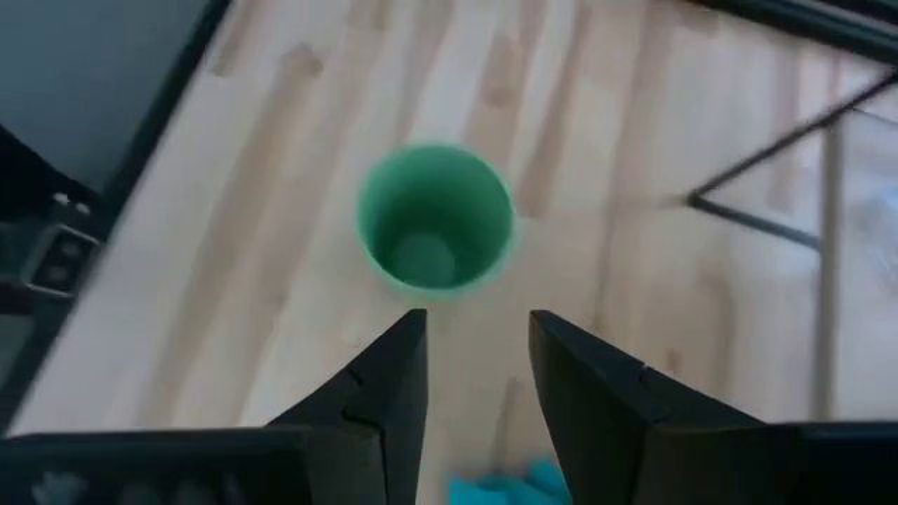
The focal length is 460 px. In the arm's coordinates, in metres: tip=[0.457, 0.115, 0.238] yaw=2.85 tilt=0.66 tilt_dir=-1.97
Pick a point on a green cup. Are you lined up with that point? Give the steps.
Green cup: at (438, 223)
Going straight down, the gripper lands at: (433, 370)
Gap right in the image ~ 0.002 m
Gap up in the image ~ 0.107 m
Image right, in the arm's axes = (cos(yaw), sin(yaw)) = (cos(2.85), sin(2.85)) = (-0.958, 0.287)
Image up, in the arm's axes = (-sin(yaw), cos(yaw)) = (-0.287, -0.958)
Move = gap right * image right + gap up * image up = 0.002 * (-0.958, 0.287) + 0.107 * (-0.287, -0.958) = (-0.033, -0.102) m
Goal = tip + move = (0.457, 0.115) + (-0.033, -0.102) = (0.424, 0.013) m
Length of the move = sqrt((-0.033)**2 + (-0.102)**2) = 0.107 m
Lined up (within 0.02 m)? 0.107 >= 0.02, so no
